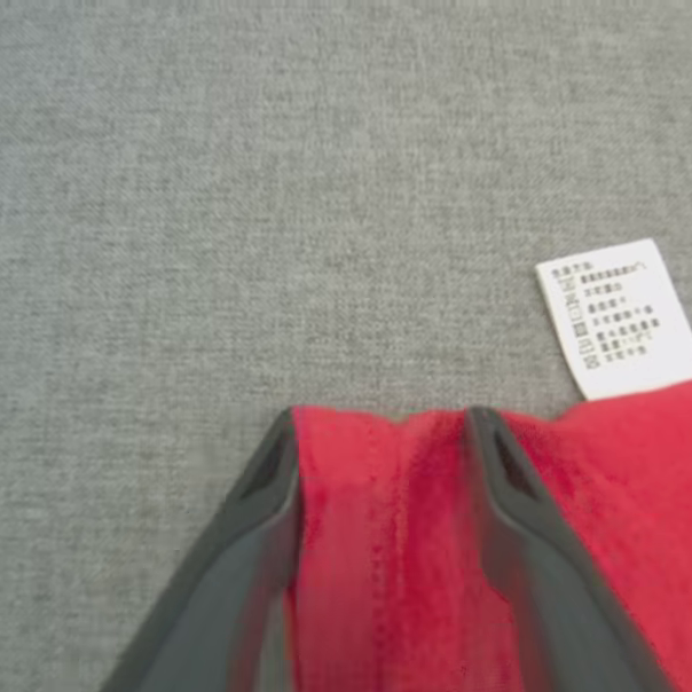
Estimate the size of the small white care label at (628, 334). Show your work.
Real span ~ 2.9 cm
Endpoints: (599, 249), (647, 390)
Span in the image = sqrt((647 - 599)**2 + (390 - 249)**2) = 149 px
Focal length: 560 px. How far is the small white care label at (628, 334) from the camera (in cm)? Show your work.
Distance from the camera = focal length * real span / span in the image = 560 * 2.9 / 149 = 10.9 cm
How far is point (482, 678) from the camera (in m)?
0.094
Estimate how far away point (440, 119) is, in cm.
11.8
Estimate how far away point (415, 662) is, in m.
0.094
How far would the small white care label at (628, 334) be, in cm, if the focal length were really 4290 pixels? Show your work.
Distance from the camera = focal length * real span / span in the image = 4290 * 2.9 / 149 = 83.5 cm
